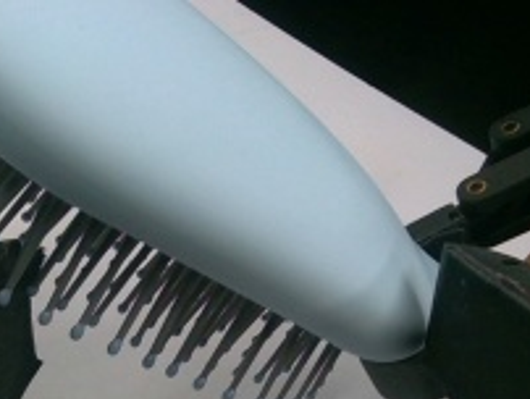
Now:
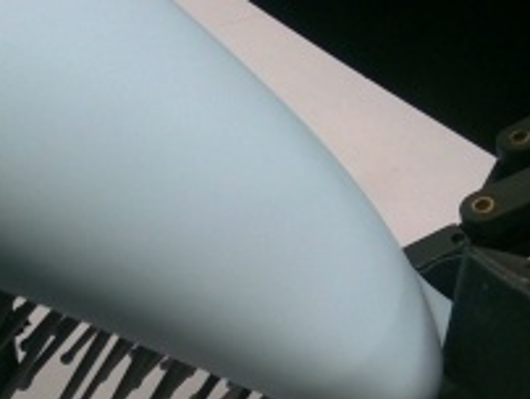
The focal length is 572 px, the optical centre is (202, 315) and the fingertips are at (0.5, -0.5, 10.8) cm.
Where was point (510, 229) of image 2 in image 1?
[502, 207]
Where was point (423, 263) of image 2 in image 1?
[423, 237]
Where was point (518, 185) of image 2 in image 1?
[507, 168]
